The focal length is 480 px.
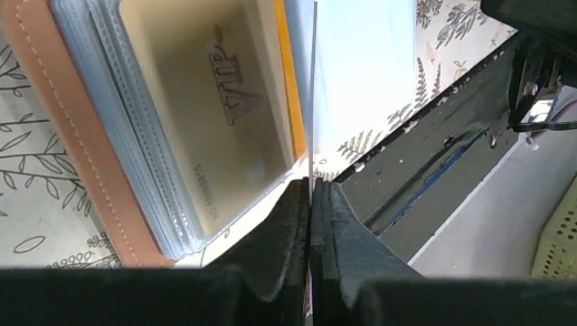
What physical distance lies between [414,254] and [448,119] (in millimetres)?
106

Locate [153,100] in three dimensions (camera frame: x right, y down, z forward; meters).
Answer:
(-0.037, -0.017, 0.133)

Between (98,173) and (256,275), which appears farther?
(98,173)

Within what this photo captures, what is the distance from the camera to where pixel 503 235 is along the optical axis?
1.788 ft

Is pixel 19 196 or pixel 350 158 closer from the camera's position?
pixel 19 196

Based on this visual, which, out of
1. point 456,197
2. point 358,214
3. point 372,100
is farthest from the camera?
point 456,197

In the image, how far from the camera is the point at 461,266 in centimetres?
46.0

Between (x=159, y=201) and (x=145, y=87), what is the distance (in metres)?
0.040

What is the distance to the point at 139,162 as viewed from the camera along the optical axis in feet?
0.465

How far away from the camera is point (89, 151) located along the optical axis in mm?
133

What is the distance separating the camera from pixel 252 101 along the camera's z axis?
0.522 ft

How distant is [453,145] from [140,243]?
24.3cm

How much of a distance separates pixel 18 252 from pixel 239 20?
0.295ft

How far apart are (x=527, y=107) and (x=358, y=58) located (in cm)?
26.5

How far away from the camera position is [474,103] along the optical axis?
1.097ft

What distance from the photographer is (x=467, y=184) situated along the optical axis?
38.2 cm

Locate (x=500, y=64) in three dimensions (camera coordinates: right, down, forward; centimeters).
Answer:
(15.9, -7.3, 34.2)

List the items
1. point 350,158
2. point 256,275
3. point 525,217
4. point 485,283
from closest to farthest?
point 485,283 → point 256,275 → point 350,158 → point 525,217

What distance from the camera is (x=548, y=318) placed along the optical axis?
0.102 feet

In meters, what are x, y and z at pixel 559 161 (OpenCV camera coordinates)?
(0.371, -0.002, 0.626)

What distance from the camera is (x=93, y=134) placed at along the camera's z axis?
0.132 meters

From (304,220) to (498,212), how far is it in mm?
440

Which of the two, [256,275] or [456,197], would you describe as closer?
[256,275]
